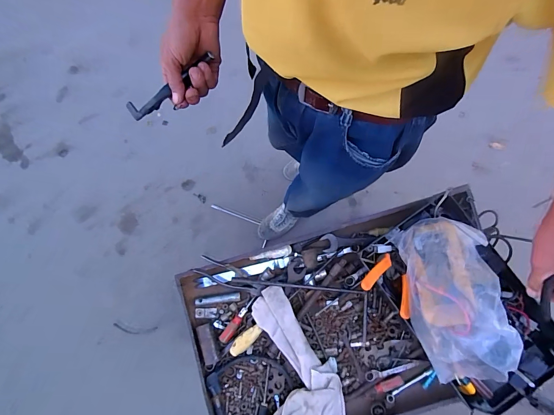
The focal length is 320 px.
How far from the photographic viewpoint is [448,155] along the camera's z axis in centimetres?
141.5

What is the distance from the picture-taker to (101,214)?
1353 millimetres

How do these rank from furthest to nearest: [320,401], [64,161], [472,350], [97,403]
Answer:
[64,161]
[97,403]
[320,401]
[472,350]

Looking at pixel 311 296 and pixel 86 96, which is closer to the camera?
pixel 311 296

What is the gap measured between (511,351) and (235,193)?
3.516 feet

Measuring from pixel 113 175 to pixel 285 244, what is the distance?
1056 millimetres

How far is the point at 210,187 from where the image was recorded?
1.39m

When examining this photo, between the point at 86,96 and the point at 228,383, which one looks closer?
the point at 228,383

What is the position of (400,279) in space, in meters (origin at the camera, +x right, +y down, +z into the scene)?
(0.236, 0.139, 0.613)

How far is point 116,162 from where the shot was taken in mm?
1429

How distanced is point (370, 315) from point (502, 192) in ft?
3.50

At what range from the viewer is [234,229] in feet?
4.39

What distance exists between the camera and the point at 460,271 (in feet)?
1.74

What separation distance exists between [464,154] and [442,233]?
1033 mm

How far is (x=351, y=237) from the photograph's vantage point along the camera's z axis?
27.21 inches

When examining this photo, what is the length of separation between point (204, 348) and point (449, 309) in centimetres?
46.3

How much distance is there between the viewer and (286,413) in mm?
617

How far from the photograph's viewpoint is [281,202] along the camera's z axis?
1.34 metres

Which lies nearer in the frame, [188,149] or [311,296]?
[311,296]

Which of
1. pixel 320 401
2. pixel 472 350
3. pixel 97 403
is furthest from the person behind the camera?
pixel 97 403

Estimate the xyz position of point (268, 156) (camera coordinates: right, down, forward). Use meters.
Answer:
(-0.038, -0.220, 1.383)

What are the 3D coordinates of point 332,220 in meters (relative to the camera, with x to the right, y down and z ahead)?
(0.233, 0.056, 1.343)

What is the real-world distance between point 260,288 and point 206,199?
0.79m
